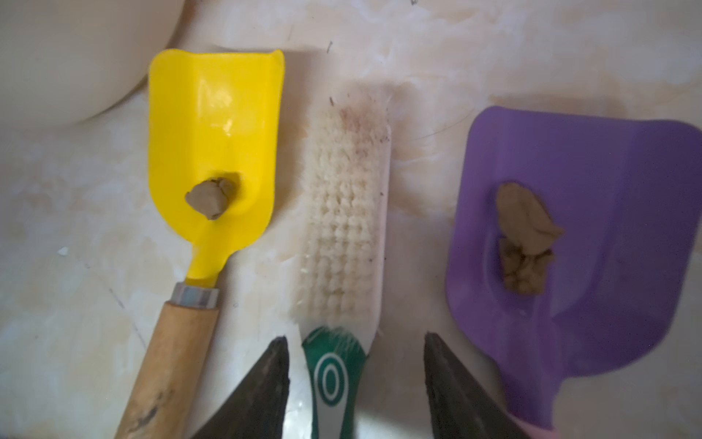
<question>If the photo were rotated 180 degrees, would the purple plastic trowel be to the right or left of the yellow trowel blade?</question>
<answer>Left</answer>
<question>If the yellow trowel blade is the target, which direction of camera turn would correct the aim, left or right?</question>
<answer>Left</answer>
<question>If a fog effect that thickens with distance were added to this image, which of the purple plastic trowel or the yellow trowel blade would stay more clearly visible?</question>
<answer>The purple plastic trowel</answer>
<question>If the lens is focused on the yellow trowel blade, should I tell the photographer to turn the focus farther or nearer to sharpen the purple plastic trowel?</question>
<answer>Nearer</answer>
<question>Is the purple plastic trowel's pixel x-coordinate less than half the image width?</question>
<answer>No</answer>
<question>Scanning the photo bottom row first and moving up, which gets encountered earlier, the purple plastic trowel or the yellow trowel blade?</question>
<answer>The purple plastic trowel</answer>
